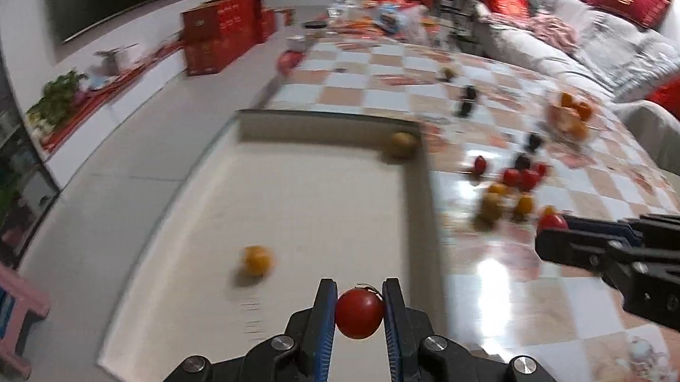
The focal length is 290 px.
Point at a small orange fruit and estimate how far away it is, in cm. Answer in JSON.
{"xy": [256, 260], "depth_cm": 18.0}
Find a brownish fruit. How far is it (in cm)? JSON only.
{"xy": [401, 143], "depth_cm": 28.4}
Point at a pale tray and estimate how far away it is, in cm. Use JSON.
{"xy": [309, 191], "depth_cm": 25.4}
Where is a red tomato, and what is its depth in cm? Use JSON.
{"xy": [359, 313], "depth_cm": 10.3}
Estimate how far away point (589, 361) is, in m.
0.153
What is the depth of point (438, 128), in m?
0.353
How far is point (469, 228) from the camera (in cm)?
24.3
